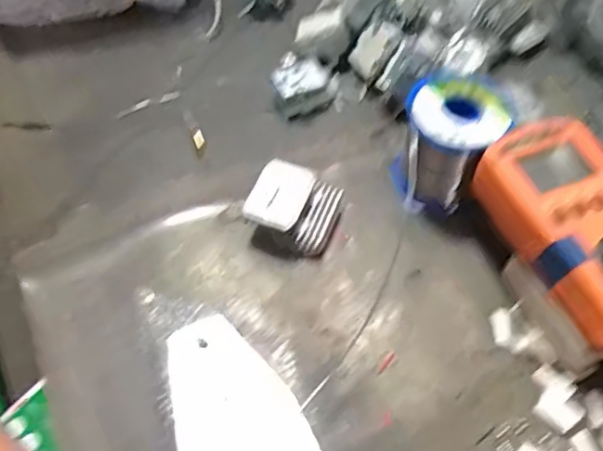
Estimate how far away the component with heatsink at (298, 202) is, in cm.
38.2
